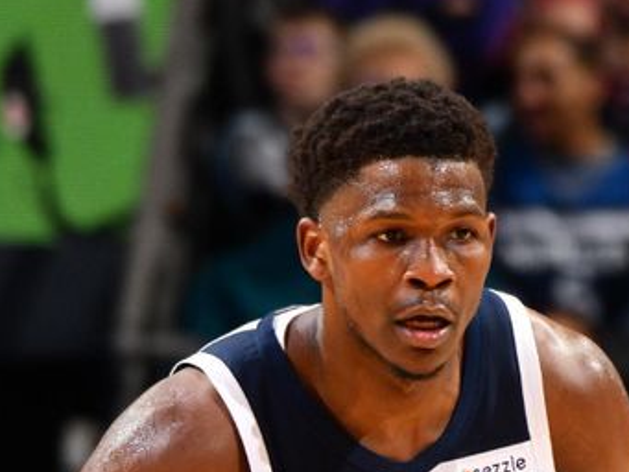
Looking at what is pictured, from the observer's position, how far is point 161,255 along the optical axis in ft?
55.8

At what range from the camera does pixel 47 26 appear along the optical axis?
654 inches

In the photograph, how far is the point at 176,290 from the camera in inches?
676

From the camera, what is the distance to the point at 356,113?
817cm

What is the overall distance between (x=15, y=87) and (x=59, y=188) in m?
0.45

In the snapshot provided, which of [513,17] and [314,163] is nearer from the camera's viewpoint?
[314,163]

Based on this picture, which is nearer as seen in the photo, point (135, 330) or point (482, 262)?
point (482, 262)

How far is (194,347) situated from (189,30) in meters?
1.34

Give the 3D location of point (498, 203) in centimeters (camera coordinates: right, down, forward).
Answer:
(61, -11, 1699)

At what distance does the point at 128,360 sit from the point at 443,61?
140cm

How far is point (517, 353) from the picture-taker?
8478 millimetres

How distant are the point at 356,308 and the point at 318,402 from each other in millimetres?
220

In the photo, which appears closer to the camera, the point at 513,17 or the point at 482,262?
the point at 482,262

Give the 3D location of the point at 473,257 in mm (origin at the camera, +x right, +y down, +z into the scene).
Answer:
(246, 33, 8020)

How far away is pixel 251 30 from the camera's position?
1784 cm

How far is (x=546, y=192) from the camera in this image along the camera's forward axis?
16836mm

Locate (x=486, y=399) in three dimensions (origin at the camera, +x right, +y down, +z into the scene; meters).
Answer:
(0.28, 0.26, 8.38)

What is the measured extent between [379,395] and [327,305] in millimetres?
191

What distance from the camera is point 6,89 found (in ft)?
53.8

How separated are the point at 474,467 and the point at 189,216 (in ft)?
29.4

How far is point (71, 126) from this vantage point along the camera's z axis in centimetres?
1669
